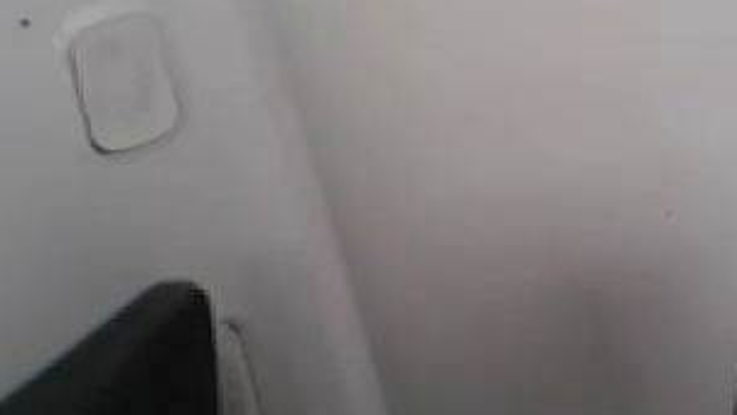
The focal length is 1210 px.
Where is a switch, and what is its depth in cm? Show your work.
Position in the image: (128, 99)
Edges: (80, 93), (168, 73)
Apparent size = √((168 − 80)² + (93 − 73)²) = 90 px
Actual size ≈ 1.1 cm
Distance = focal length × actual size / apparent size = 1210 × 1.1 / 90 = 14.8 cm
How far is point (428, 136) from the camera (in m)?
0.174
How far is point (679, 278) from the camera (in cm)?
16.2
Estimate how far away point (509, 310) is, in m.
0.163
